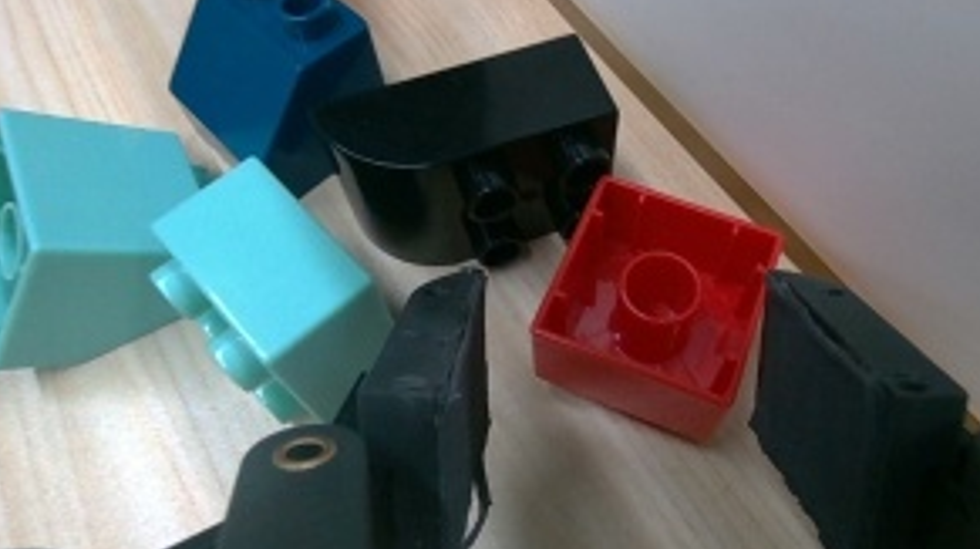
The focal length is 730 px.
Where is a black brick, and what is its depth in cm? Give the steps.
Position in the image: (463, 163)
Edges: (353, 200), (618, 124)
Size in the image = √((618 − 353)² + (200 − 124)²) = 276 px
Physical size ≈ 4.7 cm
Distance = focal length × physical size / size in the image = 730 × 4.7 / 276 = 12.4 cm
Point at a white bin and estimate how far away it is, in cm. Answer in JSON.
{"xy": [941, 79], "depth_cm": 8.4}
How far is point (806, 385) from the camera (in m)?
0.084
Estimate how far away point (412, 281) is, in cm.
13.9
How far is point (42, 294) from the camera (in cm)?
11.3
